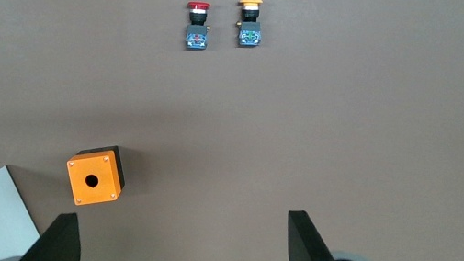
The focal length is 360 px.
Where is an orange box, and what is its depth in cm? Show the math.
Pixel: (96, 172)
Endpoints: (70, 180), (122, 171)
Size in pixels = sqrt((122 - 70)^2 + (180 - 171)^2) = 53 px
Actual size: about 8.8 cm
Depth = focal length * actual size / size in pixels = 360 * 8.8 / 53 = 59.8 cm
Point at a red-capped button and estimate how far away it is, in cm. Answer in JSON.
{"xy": [196, 5], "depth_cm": 58.9}
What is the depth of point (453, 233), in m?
0.664
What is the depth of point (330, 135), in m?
0.642
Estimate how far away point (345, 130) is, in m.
0.641
